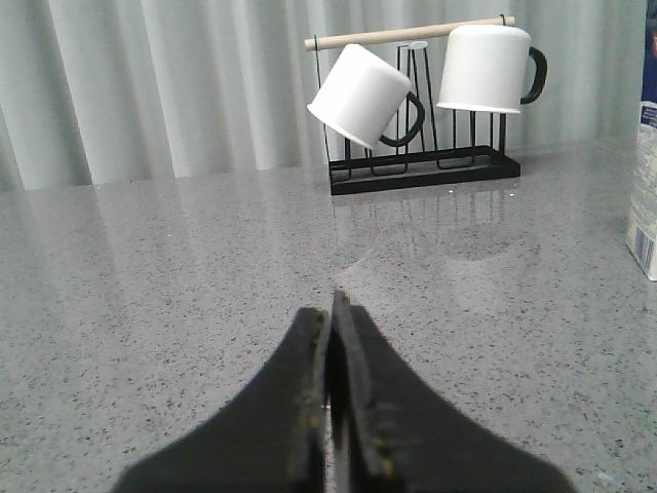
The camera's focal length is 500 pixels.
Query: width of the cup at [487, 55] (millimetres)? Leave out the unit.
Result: 86
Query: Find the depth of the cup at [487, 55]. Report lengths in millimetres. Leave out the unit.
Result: 532
